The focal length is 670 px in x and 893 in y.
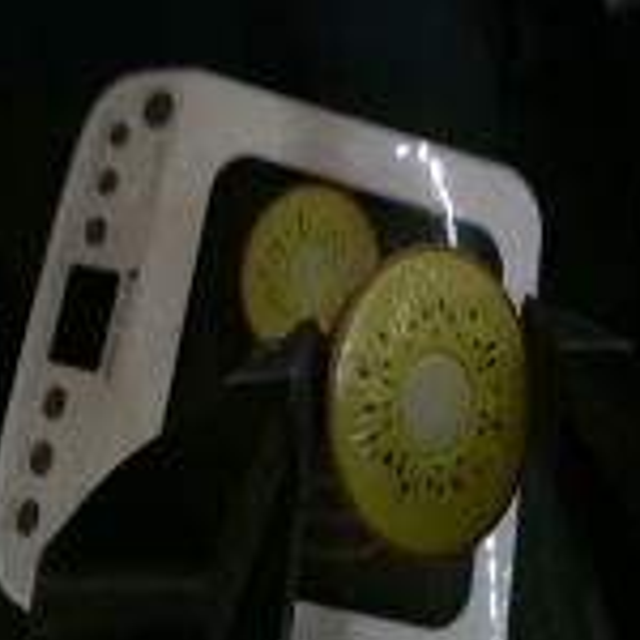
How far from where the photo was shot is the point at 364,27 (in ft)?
0.967

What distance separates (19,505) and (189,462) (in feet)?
0.542

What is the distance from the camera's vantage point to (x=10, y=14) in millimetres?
281

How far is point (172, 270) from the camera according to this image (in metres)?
0.244

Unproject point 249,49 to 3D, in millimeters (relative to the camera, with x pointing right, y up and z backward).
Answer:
(-30, 87, -287)

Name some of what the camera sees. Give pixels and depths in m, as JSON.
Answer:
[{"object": "board", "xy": [142, 275], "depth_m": 0.244}]

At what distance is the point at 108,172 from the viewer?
0.252 meters

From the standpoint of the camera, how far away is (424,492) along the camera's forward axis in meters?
0.117

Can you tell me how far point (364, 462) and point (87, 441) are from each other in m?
0.147

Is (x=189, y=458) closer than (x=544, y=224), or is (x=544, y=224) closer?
(x=189, y=458)

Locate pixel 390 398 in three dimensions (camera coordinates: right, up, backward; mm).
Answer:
(12, -10, -117)

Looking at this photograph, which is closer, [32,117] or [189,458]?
[189,458]

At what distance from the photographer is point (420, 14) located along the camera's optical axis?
29.9 cm

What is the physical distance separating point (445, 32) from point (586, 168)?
8.0 centimetres

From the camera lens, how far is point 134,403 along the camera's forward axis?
23.7 centimetres

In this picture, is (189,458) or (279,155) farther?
(279,155)

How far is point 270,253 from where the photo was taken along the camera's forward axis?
21.5cm

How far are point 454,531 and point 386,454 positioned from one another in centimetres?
1.6
